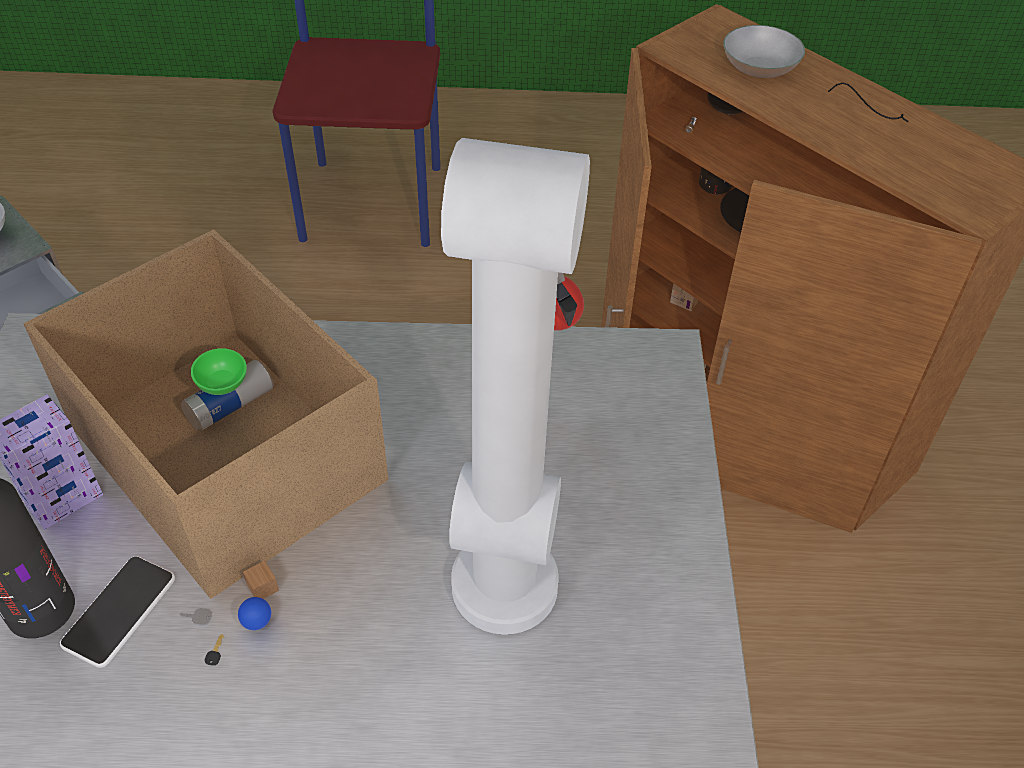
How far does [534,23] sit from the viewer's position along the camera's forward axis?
12.130ft

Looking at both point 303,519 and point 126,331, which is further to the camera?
point 126,331

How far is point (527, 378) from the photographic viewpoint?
1106mm

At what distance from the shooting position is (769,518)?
2.670 m

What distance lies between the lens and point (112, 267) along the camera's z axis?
323.7cm

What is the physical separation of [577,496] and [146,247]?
2.196 m

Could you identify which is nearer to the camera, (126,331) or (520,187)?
(520,187)

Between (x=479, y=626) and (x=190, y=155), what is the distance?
8.721 ft

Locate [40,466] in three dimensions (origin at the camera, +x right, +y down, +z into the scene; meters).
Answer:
(-0.629, 0.110, 1.438)

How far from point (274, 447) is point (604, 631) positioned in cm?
49.2

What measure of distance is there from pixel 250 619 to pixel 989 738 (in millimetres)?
1699

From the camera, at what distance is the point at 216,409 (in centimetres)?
160.8

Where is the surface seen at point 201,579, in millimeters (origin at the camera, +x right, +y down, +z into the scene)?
(-408, 257, 1416)

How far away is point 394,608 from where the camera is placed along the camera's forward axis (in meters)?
1.438

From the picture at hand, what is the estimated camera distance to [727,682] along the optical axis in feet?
4.511

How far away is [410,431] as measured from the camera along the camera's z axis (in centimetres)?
164.0

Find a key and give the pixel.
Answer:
(199, 616)

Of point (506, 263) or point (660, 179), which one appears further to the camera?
point (660, 179)

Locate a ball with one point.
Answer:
[254,613]
